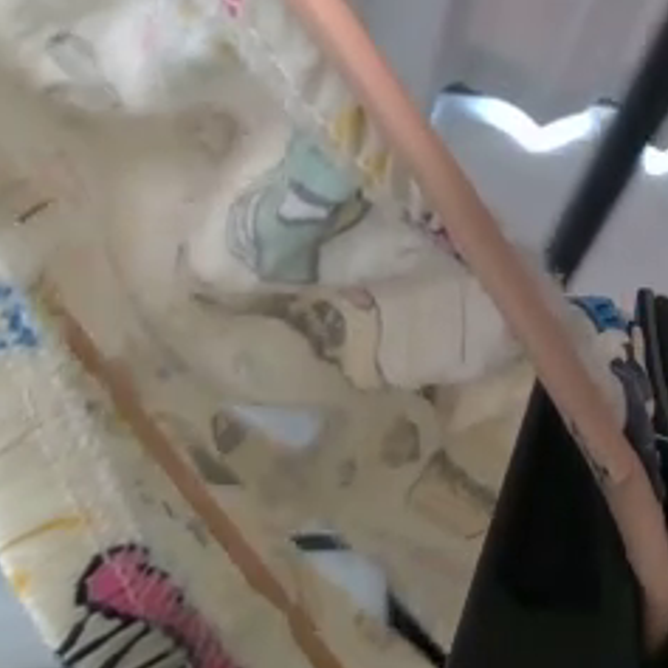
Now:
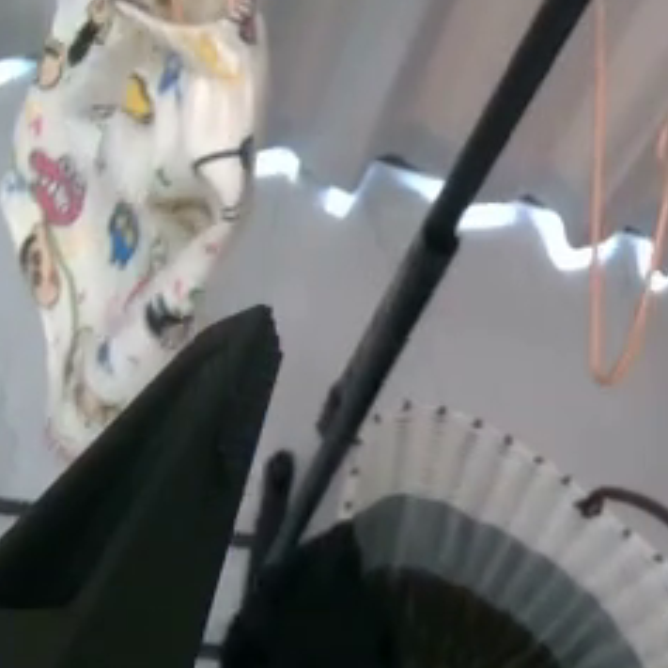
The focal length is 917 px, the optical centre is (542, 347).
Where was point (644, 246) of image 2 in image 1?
out of view
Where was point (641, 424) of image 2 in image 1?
out of view
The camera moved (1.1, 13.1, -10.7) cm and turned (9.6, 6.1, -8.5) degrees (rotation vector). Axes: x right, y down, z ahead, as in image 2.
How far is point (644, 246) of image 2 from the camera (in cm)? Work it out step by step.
Same point in image 1: out of view, so can't triangulate
Estimated depth ≈ 172.9 cm
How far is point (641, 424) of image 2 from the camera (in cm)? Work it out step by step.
Same point in image 1: out of view, so can't triangulate
Estimated depth ≈ 155.3 cm
